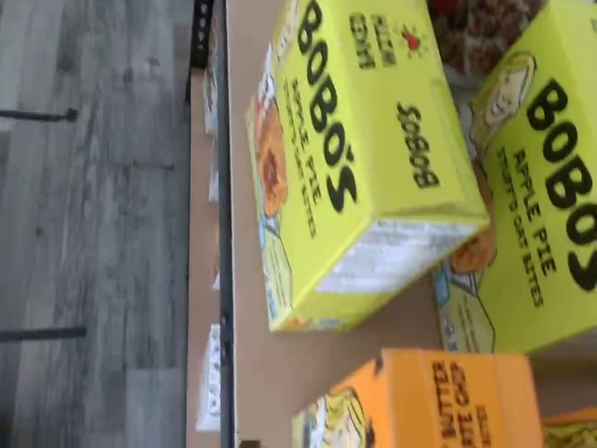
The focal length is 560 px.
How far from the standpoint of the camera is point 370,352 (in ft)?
1.073

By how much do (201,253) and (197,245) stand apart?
0.063 feet

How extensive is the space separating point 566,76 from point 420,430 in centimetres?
16.6

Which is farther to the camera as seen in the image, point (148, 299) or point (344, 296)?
point (148, 299)

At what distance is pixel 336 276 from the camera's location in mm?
243

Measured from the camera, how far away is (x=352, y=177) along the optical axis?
0.209 metres

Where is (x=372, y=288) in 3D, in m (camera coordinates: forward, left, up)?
(0.262, -0.031, -0.026)

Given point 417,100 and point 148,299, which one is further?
point 148,299

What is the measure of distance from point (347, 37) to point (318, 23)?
0.074 feet

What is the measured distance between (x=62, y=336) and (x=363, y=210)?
913mm

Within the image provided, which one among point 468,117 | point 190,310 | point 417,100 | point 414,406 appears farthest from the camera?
point 190,310

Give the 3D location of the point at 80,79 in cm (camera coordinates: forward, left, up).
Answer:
(122.4, 48.8, 33.3)

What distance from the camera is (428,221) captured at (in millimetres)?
201

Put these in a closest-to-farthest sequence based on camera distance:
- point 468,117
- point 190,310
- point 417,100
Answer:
point 417,100
point 468,117
point 190,310

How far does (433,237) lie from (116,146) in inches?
41.99

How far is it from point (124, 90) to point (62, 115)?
0.461 ft

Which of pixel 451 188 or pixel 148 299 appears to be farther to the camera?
pixel 148 299

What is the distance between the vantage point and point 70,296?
101.2 centimetres

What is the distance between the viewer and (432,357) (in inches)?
6.72

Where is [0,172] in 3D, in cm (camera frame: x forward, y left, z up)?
(109.1, 58.9, 11.9)

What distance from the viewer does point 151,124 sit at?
1208mm

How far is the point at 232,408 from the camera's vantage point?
307 mm

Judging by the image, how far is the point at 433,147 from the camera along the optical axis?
20.9cm
